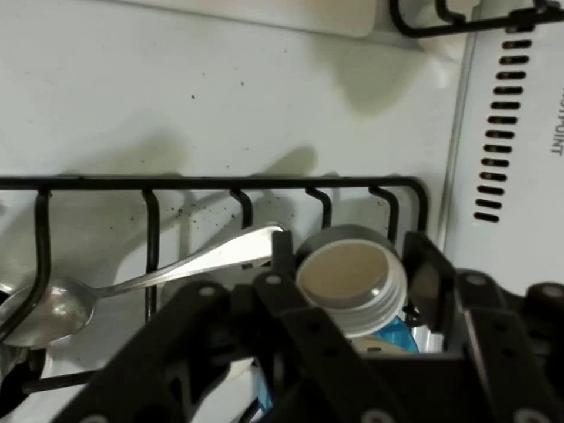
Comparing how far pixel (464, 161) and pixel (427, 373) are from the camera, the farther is pixel (464, 161).
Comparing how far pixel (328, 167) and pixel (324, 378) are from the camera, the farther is pixel (328, 167).
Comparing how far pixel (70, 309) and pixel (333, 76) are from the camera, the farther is pixel (333, 76).
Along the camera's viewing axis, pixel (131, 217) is 28.7 cm out.
